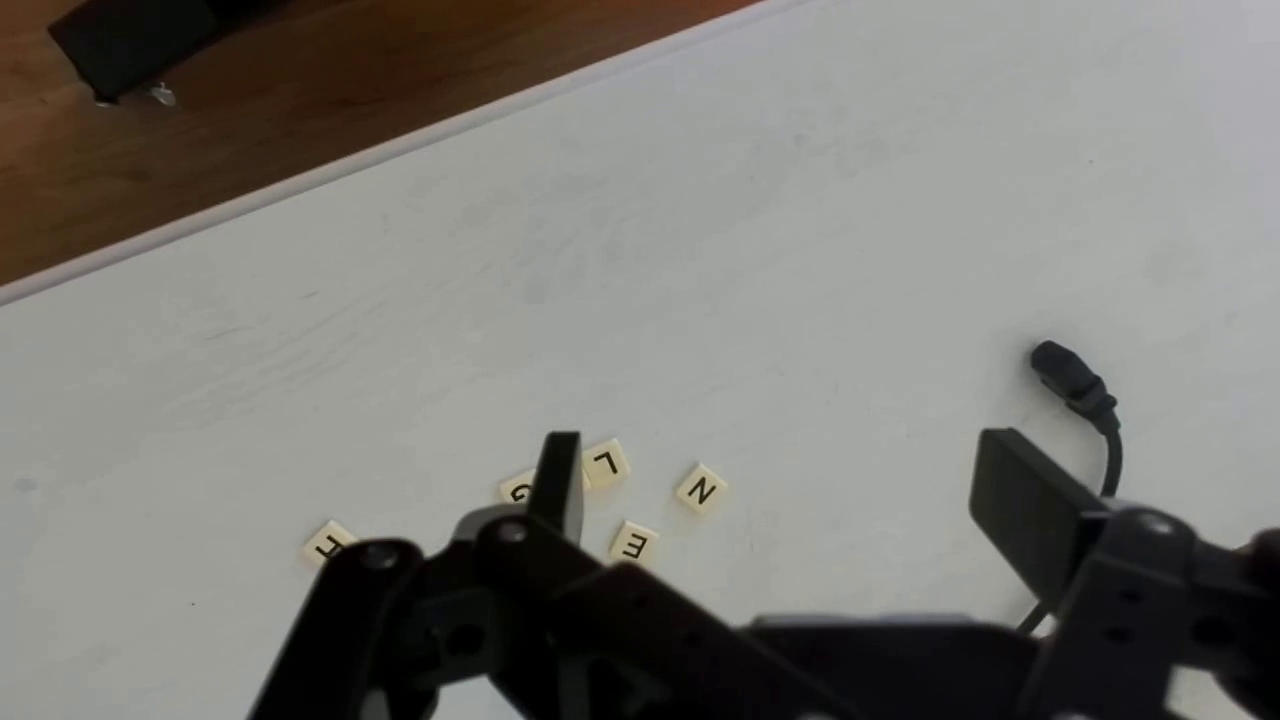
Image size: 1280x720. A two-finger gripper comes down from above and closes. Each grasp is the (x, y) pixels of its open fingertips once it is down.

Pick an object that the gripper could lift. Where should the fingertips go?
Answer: [[1056, 432], [1114, 384]]

